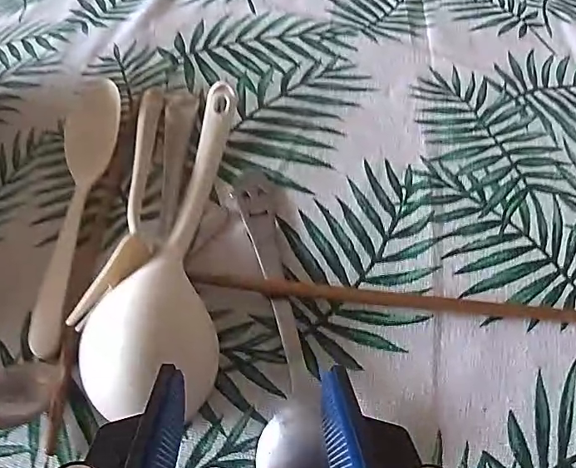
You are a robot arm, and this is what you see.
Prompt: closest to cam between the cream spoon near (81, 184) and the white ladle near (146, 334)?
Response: the white ladle

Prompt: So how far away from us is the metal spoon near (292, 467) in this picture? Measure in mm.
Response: 161 millimeters

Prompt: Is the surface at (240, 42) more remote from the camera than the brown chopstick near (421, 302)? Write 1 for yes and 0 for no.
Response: 1

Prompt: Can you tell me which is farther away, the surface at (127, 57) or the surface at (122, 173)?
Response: the surface at (127, 57)

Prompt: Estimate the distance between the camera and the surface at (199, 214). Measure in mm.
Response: 227 millimeters

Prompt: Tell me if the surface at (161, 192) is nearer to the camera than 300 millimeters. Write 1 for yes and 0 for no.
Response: 1

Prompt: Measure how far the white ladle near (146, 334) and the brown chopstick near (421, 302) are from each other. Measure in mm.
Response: 107 millimeters

